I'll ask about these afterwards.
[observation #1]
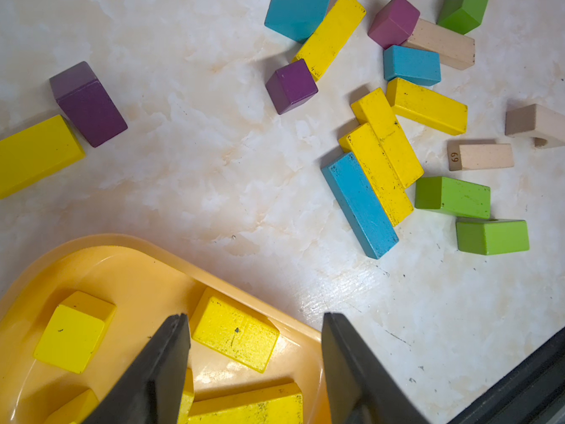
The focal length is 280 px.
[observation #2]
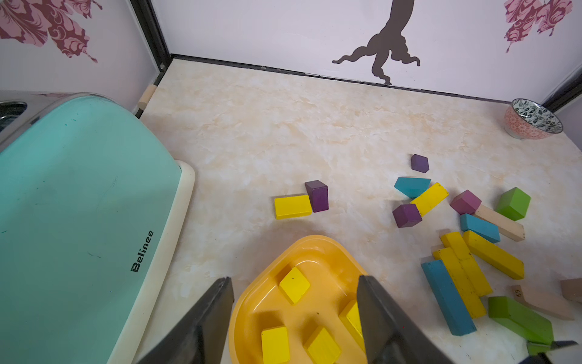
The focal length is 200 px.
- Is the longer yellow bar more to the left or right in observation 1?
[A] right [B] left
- A
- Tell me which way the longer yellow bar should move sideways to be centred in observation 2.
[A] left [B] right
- A
